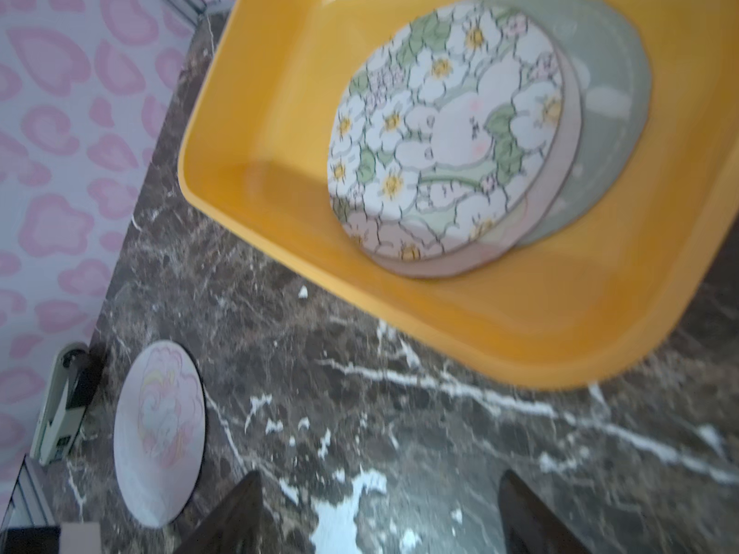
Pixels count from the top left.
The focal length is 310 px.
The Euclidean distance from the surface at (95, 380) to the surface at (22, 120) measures 33.3 centimeters.
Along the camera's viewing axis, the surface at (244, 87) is 29.5 centimeters out.
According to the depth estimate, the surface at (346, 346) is 24.7 centimeters from the camera.
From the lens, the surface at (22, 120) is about 41.6 centimeters away.
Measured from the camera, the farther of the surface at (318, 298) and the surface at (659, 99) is the surface at (318, 298).
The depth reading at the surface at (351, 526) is 22.1 centimeters.
